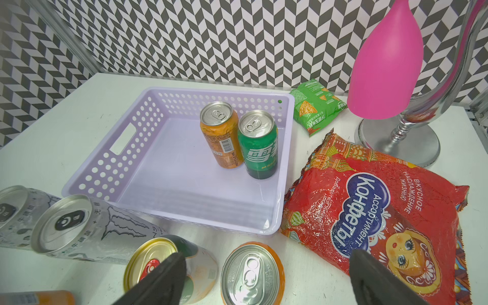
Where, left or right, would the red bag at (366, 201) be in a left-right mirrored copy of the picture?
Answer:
left
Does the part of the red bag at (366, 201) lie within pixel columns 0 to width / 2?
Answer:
no
